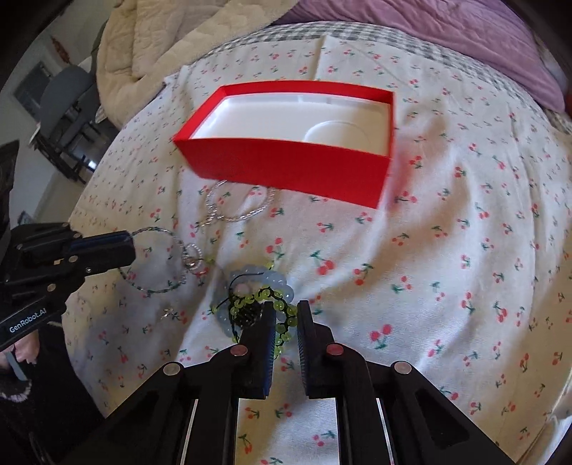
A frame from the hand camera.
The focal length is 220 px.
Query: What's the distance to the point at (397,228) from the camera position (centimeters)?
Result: Approximately 15 cm.
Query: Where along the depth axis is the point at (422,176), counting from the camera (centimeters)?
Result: Somewhere near 15 cm.
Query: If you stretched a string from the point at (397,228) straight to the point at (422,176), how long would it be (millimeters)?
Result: Somewhere around 57 mm.
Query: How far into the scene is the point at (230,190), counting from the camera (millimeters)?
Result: Close to 194 mm.
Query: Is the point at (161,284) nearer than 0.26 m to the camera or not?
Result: Yes
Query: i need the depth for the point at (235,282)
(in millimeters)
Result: Estimated at 158 mm.
